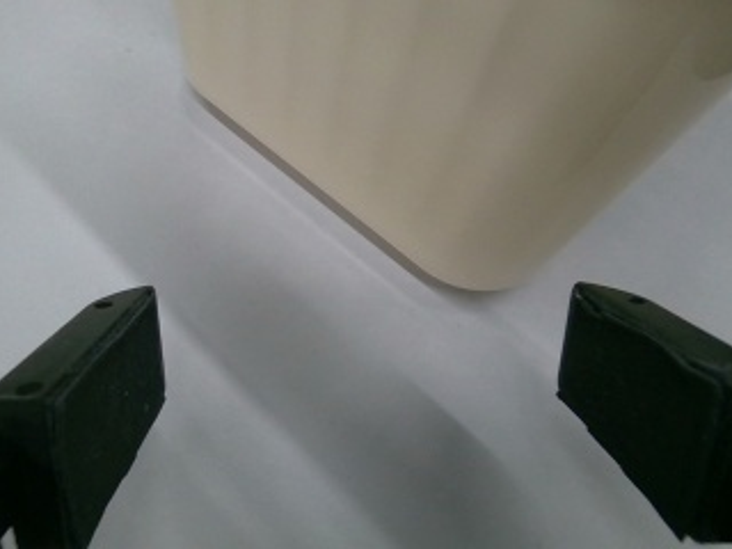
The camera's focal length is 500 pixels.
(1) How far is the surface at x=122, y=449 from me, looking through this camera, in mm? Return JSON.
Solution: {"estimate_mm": 70}
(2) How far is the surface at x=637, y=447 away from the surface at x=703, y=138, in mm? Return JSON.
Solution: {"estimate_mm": 190}
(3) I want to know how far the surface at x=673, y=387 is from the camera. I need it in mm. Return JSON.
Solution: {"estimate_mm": 74}
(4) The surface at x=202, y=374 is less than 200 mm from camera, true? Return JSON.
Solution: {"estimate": true}
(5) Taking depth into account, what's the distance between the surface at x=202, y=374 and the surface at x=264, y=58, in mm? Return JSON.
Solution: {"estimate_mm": 79}
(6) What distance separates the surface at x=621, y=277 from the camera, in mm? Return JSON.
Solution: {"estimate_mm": 168}
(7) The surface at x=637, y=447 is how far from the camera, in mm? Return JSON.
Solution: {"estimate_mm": 82}
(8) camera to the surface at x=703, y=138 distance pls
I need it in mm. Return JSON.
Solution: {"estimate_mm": 221}
